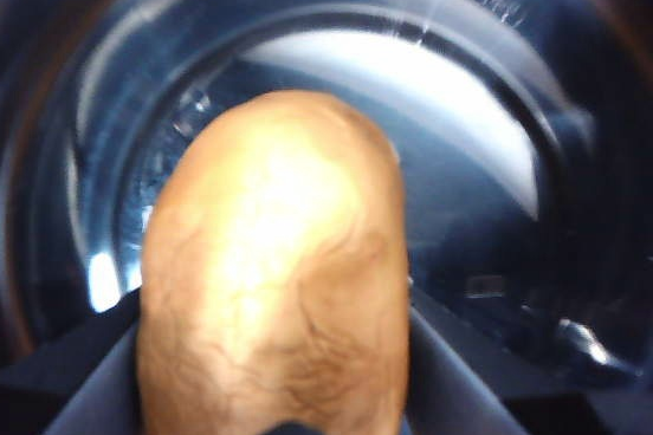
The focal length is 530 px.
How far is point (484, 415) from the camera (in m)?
0.082
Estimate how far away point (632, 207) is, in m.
0.155
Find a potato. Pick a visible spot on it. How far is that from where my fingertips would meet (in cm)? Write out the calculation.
Where the fingertips would meet: pixel (288, 311), depth ~ 12.3 cm
Potato: pixel (275, 316), depth ~ 8.2 cm
Forward = object depth - fingertip depth = 8.2 - 12.3 = -4.1 cm
Right of the fingertips ~ -0.2 cm
Down from the fingertips ~ -0.9 cm
Total distance = sqrt(forward**2 + right**2 + down**2) = sqrt((-4.1)**2 + (-0.2)**2 + (-0.9)**2) = 4.2 cm
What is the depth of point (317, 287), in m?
0.084
